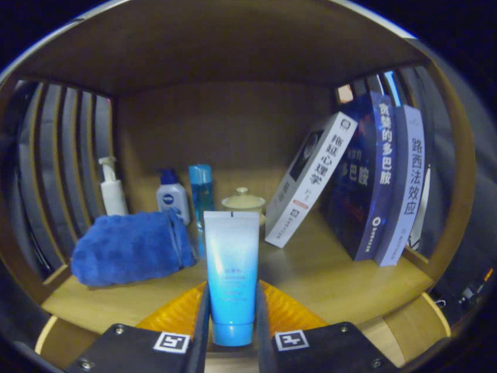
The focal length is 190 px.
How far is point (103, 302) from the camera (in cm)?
16.5
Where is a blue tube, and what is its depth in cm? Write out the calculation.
Location: (231, 274)
Endpoints: (207, 278), (257, 278)
Apparent span = 257 - 207 = 50 px
Physical span: about 3.5 cm
Distance = focal length * physical span / apparent span = 190 * 3.5 / 50 = 13.3 cm
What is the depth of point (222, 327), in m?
0.11
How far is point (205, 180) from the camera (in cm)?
32.6
